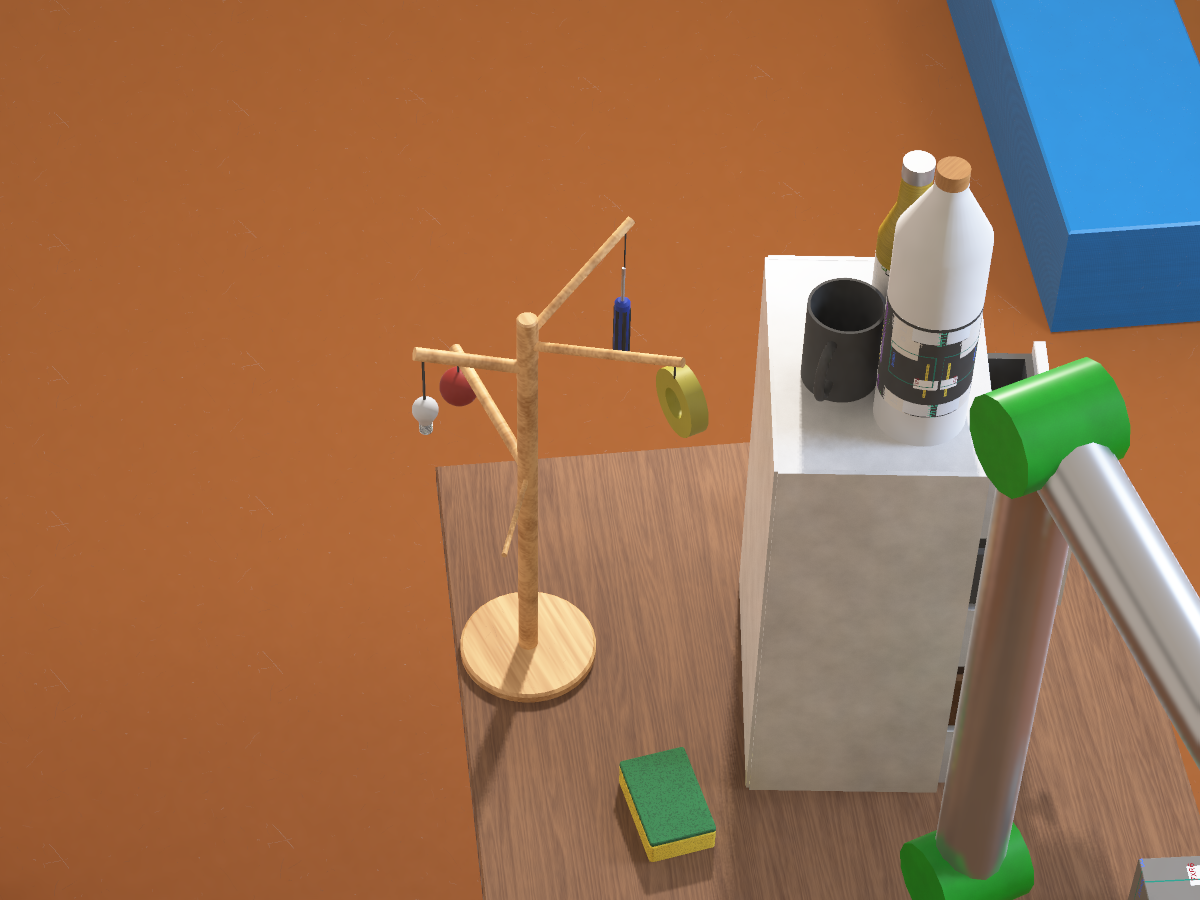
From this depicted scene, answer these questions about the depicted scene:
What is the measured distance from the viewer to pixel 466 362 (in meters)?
2.862

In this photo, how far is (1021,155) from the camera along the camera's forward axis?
4735 mm

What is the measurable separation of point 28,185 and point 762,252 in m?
1.211

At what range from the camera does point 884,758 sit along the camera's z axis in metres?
3.053

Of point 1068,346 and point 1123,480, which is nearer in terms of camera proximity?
point 1123,480

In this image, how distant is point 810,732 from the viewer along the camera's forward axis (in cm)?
302.1

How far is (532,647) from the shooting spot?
125.94 inches

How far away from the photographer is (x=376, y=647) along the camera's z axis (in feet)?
13.756

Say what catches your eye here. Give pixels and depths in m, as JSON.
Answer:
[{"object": "bulb", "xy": [425, 414], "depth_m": 2.896}]

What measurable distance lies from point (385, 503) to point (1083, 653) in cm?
143.8

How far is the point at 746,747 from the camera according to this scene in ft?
10.162

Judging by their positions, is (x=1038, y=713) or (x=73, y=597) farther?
(x=73, y=597)

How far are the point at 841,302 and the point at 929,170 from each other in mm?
181

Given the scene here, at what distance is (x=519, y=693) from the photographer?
3.160 m

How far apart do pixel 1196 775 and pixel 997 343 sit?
0.857 m

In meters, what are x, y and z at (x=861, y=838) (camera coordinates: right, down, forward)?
(0.272, 0.404, 3.057)

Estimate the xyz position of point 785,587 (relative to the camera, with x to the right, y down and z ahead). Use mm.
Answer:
(180, 133, 2849)

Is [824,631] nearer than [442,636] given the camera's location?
Yes
